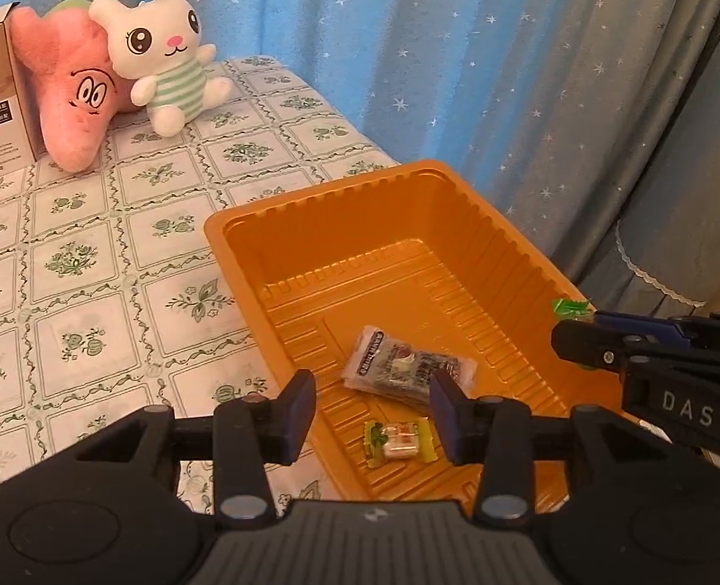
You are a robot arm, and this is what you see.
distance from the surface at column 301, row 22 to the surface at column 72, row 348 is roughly 65.4 centimeters
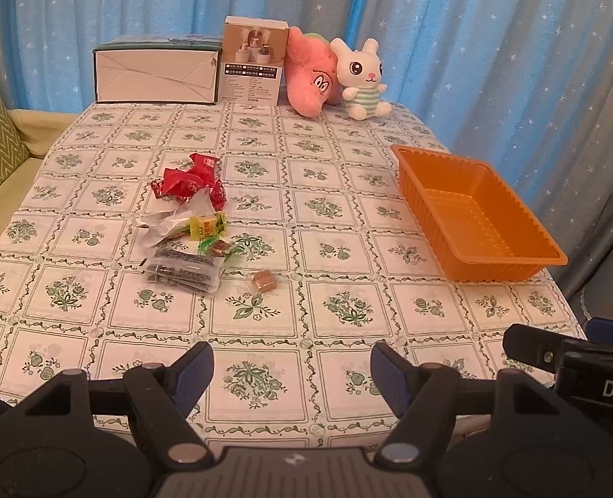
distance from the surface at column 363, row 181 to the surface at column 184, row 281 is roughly 34.9 centimeters
